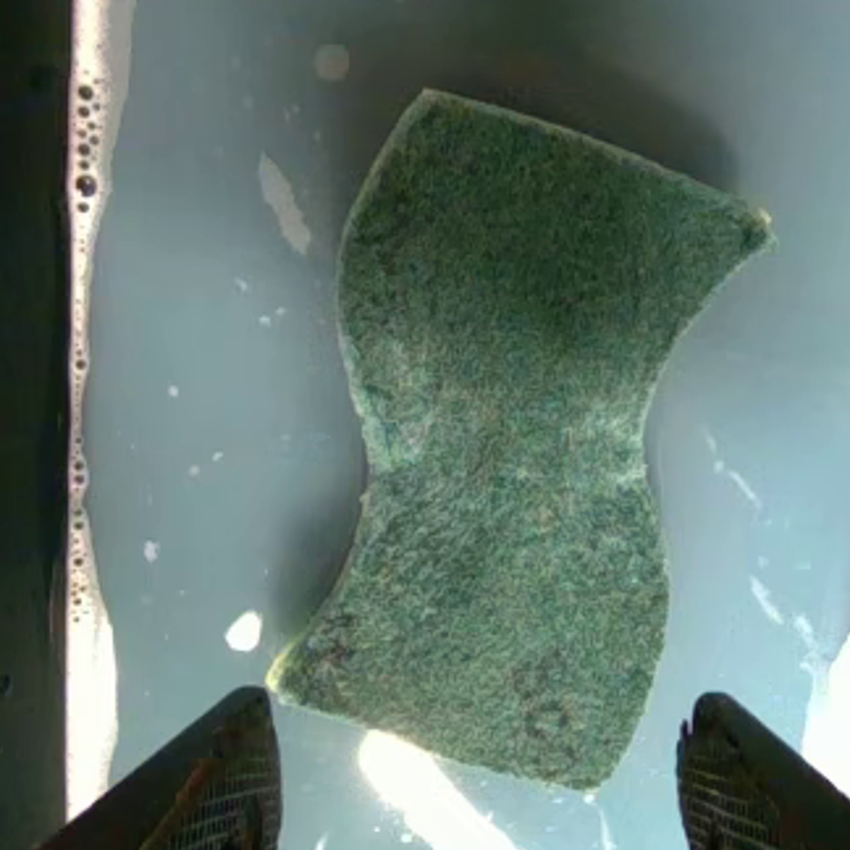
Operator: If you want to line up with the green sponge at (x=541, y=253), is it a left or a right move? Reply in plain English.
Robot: Right.
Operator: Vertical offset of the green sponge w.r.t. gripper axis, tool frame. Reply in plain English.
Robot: Nudge it 36 mm up.
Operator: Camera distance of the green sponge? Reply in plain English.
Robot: It's about 144 mm away.
